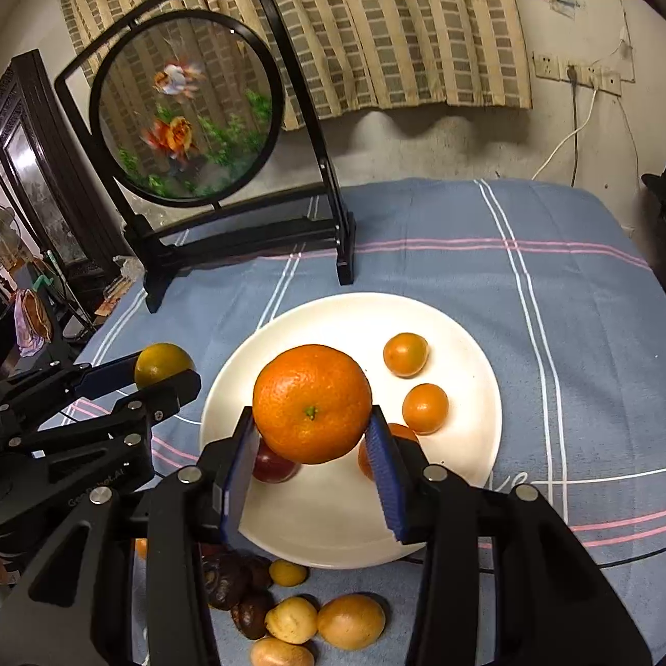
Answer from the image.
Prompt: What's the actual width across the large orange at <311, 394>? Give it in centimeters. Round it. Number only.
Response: 4

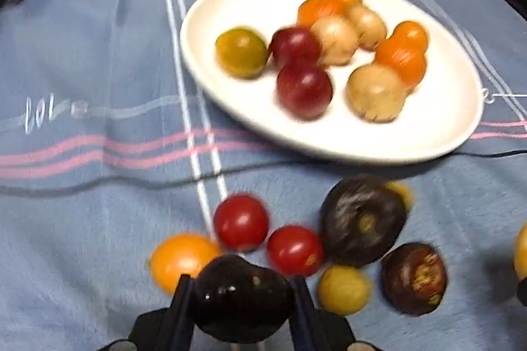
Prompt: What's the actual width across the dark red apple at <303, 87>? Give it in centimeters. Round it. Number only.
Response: 4

